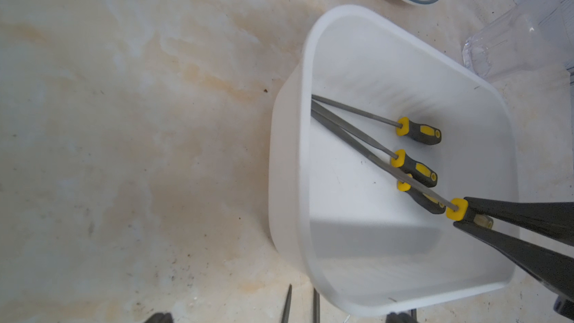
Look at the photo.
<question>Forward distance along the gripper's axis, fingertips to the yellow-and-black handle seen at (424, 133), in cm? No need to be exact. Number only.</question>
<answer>16</answer>
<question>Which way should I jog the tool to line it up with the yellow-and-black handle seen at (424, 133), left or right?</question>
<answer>right</answer>
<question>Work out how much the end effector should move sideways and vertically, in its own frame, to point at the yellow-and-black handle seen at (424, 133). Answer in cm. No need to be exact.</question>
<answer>15 to the right, 3 up</answer>
